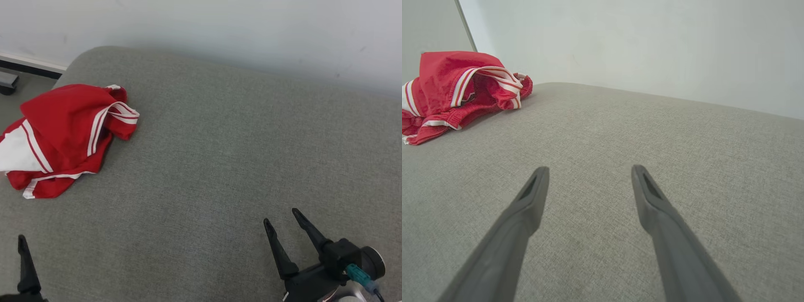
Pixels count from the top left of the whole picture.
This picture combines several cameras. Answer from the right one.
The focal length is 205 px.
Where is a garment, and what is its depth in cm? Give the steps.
Location: (455, 92)
Edges: (438, 52), (465, 126)
Span in pixels = √((465 − 438)² + (126 − 52)²) = 79 px
Physical span ≈ 13.0 cm
Distance from the camera = focal length × physical span ÷ span in pixels = 205 × 13.0 ÷ 79 = 33.7 cm
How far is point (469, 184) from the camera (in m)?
0.23
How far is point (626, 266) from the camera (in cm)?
13.3
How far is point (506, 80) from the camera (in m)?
0.35
